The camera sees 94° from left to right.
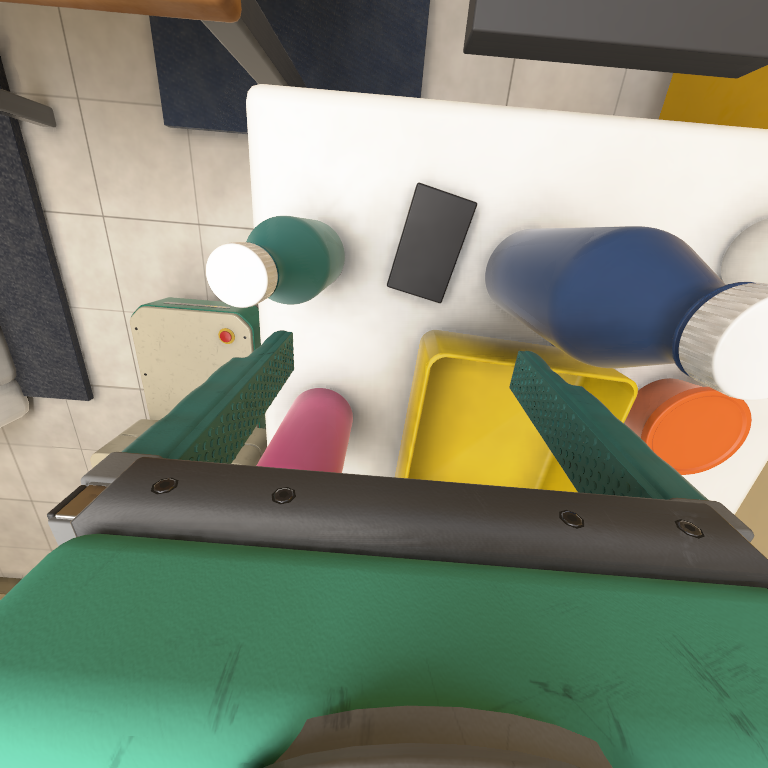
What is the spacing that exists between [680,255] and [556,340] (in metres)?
0.065

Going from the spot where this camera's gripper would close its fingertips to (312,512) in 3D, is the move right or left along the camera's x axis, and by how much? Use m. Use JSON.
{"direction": "left", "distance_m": 0.025}

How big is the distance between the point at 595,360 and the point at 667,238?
64mm

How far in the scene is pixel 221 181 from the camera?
1069mm

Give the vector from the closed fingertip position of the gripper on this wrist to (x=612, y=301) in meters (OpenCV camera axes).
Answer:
(0.093, -0.024, -0.046)

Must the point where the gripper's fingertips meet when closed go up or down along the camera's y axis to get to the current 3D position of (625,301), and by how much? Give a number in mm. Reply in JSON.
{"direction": "up", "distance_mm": 23}

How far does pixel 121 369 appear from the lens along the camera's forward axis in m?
1.320

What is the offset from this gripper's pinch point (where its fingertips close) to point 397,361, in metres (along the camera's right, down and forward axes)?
(0.003, -0.010, 0.166)

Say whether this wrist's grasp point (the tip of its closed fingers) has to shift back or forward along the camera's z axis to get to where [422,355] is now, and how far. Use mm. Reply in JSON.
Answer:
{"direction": "forward", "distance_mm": 117}

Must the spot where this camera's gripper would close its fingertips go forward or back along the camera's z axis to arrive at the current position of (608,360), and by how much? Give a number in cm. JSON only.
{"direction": "back", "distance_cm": 2.5}

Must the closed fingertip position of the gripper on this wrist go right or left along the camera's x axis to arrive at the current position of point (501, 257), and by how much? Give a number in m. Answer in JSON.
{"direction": "right", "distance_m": 0.086}

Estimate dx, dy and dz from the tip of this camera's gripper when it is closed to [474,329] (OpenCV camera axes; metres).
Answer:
(0.080, -0.041, 0.151)

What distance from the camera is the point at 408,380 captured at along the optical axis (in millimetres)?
382

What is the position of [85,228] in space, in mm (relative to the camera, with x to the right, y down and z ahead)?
(-954, -497, 1129)

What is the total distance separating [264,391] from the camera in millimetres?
162

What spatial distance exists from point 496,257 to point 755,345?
21.6 cm

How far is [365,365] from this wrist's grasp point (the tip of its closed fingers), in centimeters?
17.2

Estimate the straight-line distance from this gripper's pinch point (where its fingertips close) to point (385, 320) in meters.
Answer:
0.158

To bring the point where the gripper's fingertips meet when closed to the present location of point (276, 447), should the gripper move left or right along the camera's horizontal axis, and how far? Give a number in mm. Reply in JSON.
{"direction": "left", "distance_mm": 97}

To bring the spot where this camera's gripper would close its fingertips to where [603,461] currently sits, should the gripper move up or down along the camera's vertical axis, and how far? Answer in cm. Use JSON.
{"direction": "down", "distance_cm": 4.0}
